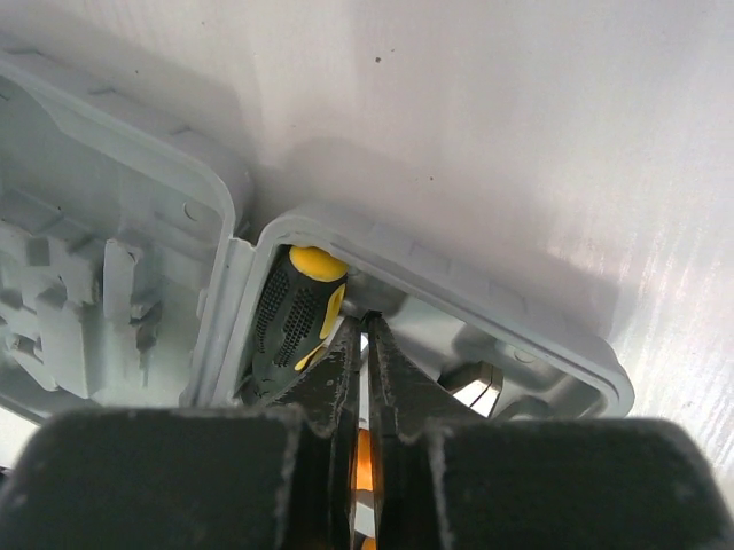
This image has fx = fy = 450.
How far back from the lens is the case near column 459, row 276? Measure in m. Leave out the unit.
0.134
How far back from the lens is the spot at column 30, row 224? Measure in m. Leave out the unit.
0.170
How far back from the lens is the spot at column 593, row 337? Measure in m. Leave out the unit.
0.140
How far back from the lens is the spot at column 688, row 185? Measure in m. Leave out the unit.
0.115
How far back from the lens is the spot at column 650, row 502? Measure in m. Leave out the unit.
0.031
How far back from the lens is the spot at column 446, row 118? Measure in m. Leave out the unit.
0.122
